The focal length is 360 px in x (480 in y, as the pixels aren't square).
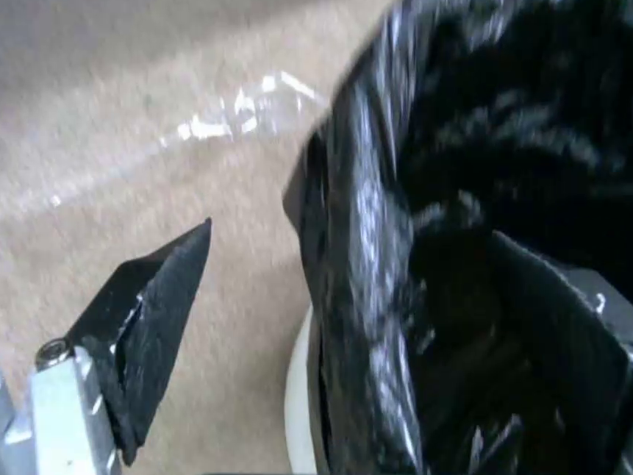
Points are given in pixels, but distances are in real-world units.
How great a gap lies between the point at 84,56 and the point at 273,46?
0.209 m

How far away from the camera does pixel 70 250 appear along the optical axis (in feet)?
1.086

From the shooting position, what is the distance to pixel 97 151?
363 mm

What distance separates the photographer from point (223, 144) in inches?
15.61

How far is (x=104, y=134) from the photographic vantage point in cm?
37.0

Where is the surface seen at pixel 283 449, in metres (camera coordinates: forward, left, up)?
(0.331, 0.031, -0.148)

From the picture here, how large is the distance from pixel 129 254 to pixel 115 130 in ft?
0.346

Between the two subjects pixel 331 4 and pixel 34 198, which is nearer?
pixel 34 198

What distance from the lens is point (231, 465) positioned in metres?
0.319

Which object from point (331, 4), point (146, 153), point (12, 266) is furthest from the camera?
point (331, 4)

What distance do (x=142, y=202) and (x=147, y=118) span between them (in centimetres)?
7.5

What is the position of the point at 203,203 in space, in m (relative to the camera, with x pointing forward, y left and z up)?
(0.371, 0.117, 0.027)

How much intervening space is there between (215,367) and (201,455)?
0.058 meters

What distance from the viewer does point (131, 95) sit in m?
0.386

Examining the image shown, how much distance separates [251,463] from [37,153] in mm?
306

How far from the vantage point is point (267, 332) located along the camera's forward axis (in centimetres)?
35.4

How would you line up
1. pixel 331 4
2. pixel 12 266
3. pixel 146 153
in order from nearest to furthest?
pixel 12 266 → pixel 146 153 → pixel 331 4

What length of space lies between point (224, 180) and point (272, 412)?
18.5 centimetres

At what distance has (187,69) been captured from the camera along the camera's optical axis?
41.1 centimetres

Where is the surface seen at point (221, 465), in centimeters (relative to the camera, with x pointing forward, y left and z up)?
(31.8, 8.5, -15.3)

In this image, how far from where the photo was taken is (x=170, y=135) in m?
0.385

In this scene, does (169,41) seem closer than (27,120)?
No

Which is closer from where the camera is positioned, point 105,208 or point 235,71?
point 105,208
